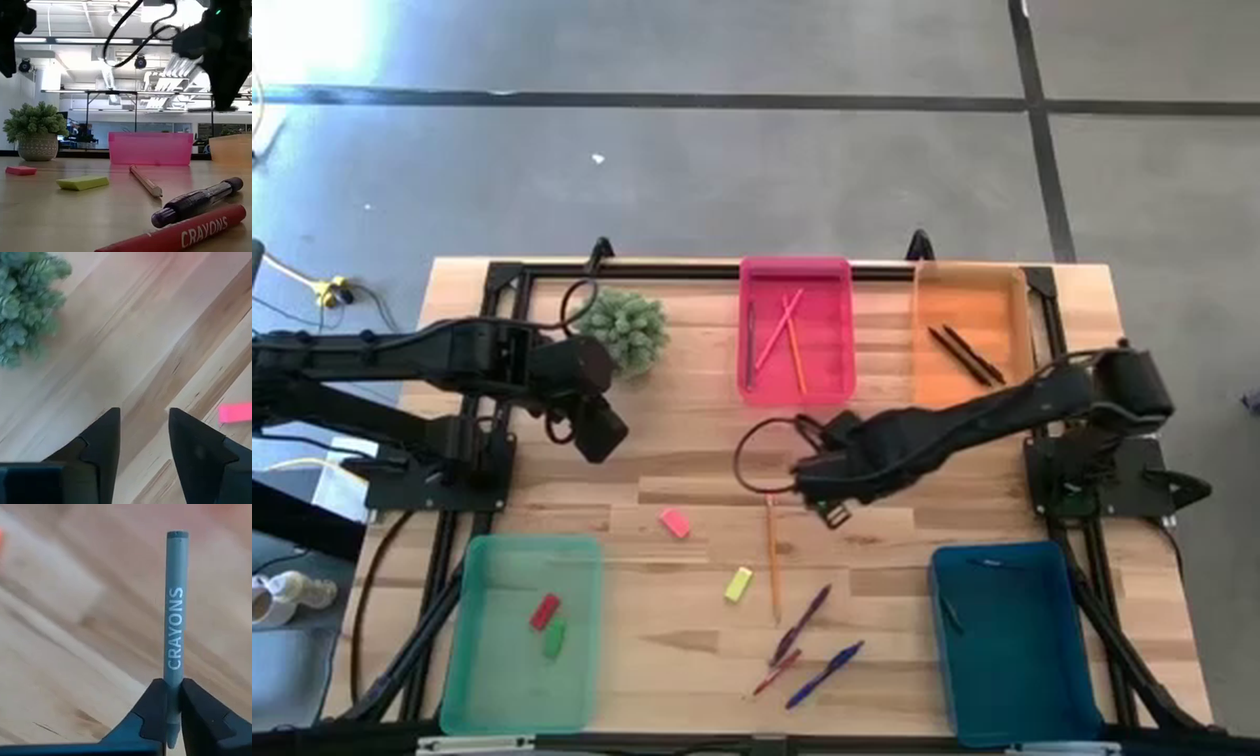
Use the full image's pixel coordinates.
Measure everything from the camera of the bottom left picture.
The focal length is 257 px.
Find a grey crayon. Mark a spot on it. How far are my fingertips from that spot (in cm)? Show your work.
Where the fingertips would meet: pixel (175, 691), depth ≈ 10.9 cm
Grey crayon: pixel (175, 622), depth ≈ 9.1 cm
Forward = object depth - fingertip depth = 9.1 - 10.9 = -1.8 cm
Right of the fingertips ≈ -0.2 cm
Down from the fingertips ≈ -2.7 cm
Distance = sqrt(forward^2 + right^2 + down^2) = sqrt((-1.8)^2 + (-0.2)^2 + (-2.7)^2) = 3.3 cm
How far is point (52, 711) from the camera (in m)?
0.19
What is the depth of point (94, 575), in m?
0.18
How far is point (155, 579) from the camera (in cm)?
18.9
